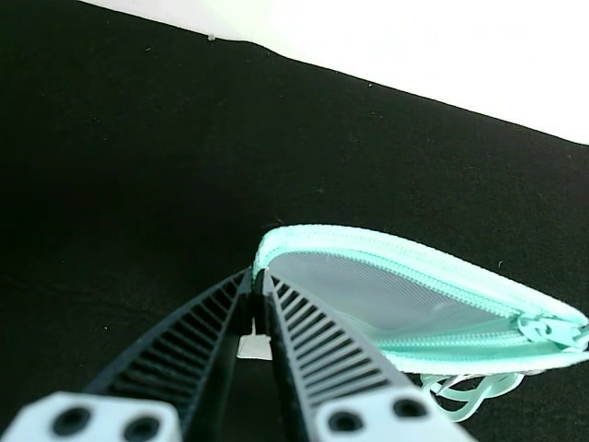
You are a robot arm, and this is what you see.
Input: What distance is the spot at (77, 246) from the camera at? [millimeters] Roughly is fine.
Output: The camera is separated from the spot at (77, 246) by 287 mm.
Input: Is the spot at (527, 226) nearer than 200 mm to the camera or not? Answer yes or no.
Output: No
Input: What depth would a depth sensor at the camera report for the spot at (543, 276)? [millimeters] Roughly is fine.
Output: The camera sees the spot at (543, 276) at a depth of 338 mm.
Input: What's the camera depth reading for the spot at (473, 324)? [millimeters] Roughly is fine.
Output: From the look of it, the spot at (473, 324) is 169 mm from the camera.
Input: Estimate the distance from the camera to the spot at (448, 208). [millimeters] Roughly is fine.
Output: The spot at (448, 208) has a depth from the camera of 341 mm.
